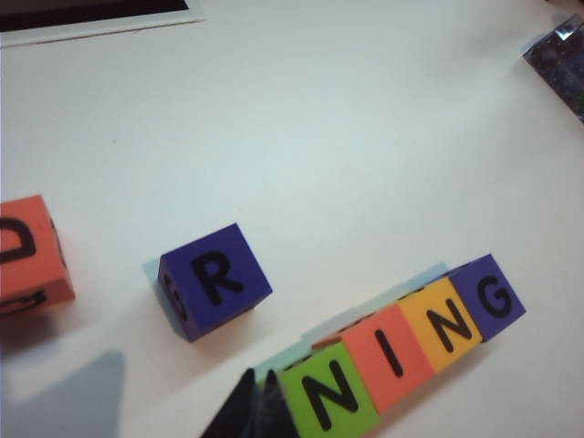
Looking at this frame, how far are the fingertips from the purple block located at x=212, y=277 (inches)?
6.2in
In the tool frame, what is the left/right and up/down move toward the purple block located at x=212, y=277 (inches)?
1.7in to the left, then 2.8in down
